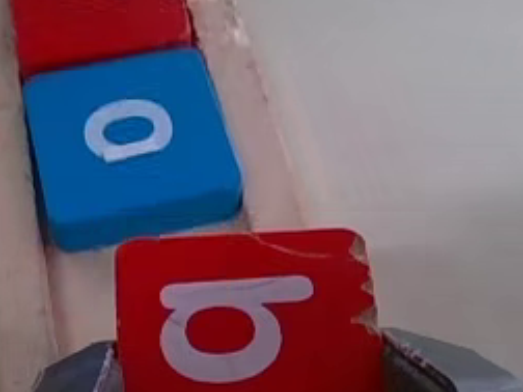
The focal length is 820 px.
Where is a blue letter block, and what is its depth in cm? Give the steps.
Pixel: (129, 140)
Edge pixels: (38, 167), (225, 129)
Apparent size = sqrt((225 - 38)^2 + (167 - 129)^2) = 191 px
True size ≈ 3.2 cm
Depth = focal length * true size / apparent size = 820 * 3.2 / 191 = 13.7 cm
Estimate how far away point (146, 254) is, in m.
0.106
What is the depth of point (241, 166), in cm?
14.3
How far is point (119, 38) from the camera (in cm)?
14.6
